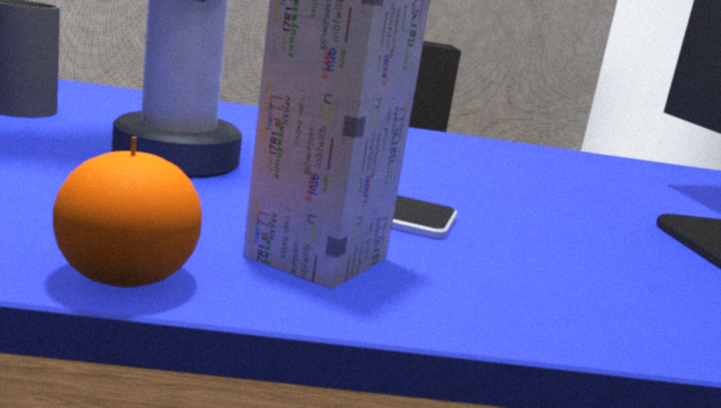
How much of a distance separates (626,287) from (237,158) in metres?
0.343

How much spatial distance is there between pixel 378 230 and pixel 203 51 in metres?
0.241

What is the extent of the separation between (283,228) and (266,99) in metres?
0.079

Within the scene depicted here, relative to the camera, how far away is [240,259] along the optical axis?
0.464 metres

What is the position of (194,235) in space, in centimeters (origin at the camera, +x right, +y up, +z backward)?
(-9.1, -1.7, -39.5)

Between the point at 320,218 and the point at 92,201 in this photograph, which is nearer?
the point at 92,201

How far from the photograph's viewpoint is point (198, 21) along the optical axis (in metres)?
0.594

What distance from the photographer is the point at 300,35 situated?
0.416 m

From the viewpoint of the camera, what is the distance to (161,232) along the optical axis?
0.374 metres

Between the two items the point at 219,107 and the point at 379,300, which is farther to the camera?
the point at 219,107

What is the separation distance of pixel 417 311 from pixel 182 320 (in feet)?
0.447

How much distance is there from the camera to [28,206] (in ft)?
1.631

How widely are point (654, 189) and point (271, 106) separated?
1.864ft

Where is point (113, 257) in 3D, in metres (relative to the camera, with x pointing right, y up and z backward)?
(-0.126, -0.027, -0.368)

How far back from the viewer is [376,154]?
0.443 meters

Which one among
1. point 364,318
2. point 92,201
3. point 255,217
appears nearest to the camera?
point 92,201

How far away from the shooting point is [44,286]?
0.389m

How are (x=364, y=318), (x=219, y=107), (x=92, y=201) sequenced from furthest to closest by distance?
(x=219, y=107) → (x=364, y=318) → (x=92, y=201)

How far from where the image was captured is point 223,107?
92.7 centimetres

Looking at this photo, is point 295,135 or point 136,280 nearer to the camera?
point 136,280

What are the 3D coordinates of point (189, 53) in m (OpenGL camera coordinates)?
(-0.142, 0.125, -0.600)

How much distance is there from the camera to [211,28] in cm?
60.4

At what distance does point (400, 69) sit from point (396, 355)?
0.172 meters
